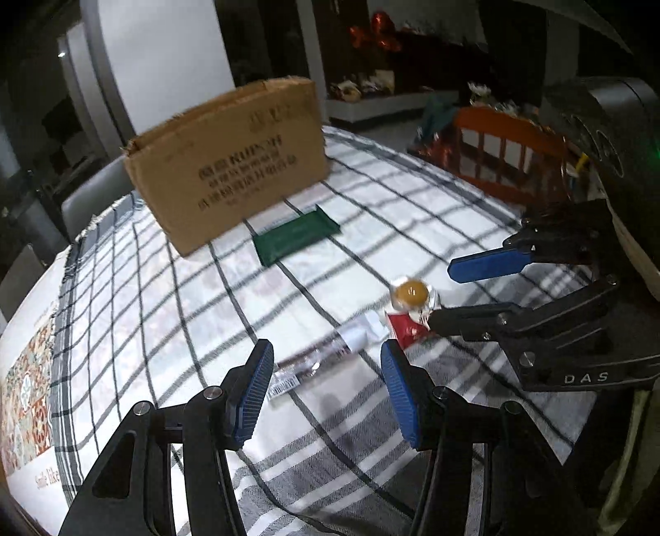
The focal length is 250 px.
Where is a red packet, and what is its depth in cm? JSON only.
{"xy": [406, 328], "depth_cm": 18.1}
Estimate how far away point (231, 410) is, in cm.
7.1
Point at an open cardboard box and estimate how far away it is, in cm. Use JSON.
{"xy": [231, 161], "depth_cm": 24.5}
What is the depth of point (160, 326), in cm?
22.8
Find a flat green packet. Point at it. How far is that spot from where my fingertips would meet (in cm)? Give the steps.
Where the fingertips would meet: pixel (326, 346), depth ≈ 13.1 cm
Flat green packet: pixel (295, 237), depth ≈ 26.6 cm
Forward = object depth - fingertip depth = 26.6 - 13.1 = 13.5 cm
Right of the fingertips ≈ -3.3 cm
Down from the fingertips ≈ -8.0 cm
Distance = √(forward² + right² + down²) = √(13.5² + (-3.3)² + (-8.0)²) = 16.0 cm
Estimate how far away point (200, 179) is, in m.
0.235
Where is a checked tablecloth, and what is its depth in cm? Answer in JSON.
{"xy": [173, 297], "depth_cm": 25.1}
